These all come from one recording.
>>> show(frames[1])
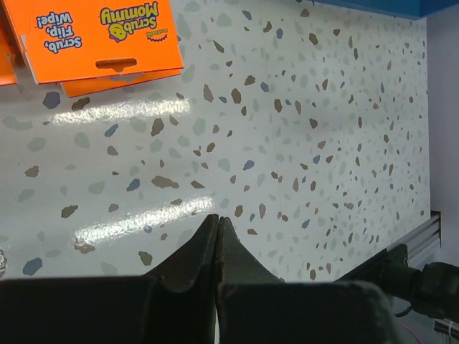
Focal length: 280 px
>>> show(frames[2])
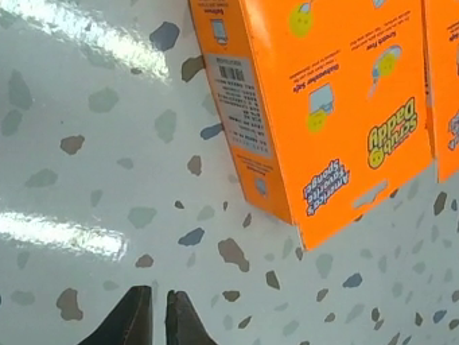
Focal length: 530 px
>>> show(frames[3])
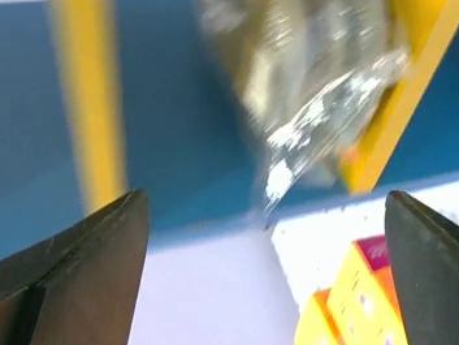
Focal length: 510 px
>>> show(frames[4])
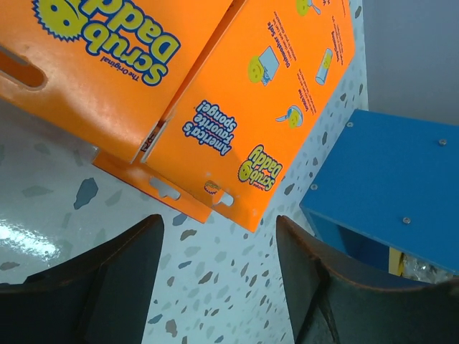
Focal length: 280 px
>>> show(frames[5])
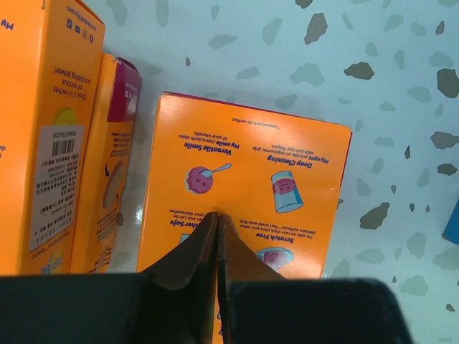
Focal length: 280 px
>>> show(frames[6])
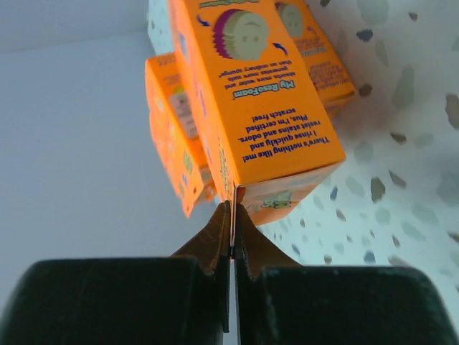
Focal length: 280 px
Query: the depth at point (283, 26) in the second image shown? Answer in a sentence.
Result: Point (283, 26) in the second image shown appears at a camera distance of 22.4 cm.
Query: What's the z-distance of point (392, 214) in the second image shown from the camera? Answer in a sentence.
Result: Measured from the camera, point (392, 214) in the second image shown is 37.8 cm away.
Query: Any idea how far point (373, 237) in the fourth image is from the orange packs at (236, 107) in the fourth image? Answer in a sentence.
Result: The distance of point (373, 237) in the fourth image from the orange packs at (236, 107) in the fourth image is about 31.4 cm.
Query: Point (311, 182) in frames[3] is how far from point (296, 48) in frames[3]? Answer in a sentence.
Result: The estimated distance from point (311, 182) in frames[3] to point (296, 48) in frames[3] is 10.0 cm.
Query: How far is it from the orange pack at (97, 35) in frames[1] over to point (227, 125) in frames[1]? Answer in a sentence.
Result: Measured in 3D, the distance from the orange pack at (97, 35) in frames[1] to point (227, 125) in frames[1] is 18.4 cm.
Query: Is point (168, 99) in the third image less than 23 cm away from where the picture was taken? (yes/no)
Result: no
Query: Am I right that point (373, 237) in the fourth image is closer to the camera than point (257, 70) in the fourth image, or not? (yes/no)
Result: no
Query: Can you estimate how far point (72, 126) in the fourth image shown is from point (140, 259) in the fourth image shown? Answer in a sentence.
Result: In the real scene, point (140, 259) in the fourth image shown and point (72, 126) in the fourth image shown are separated by 5.6 cm, point to point.
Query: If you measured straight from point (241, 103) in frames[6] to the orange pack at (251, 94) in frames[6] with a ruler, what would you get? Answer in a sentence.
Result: The real-world distance between point (241, 103) in frames[6] and the orange pack at (251, 94) in frames[6] is approximately 0.5 cm.
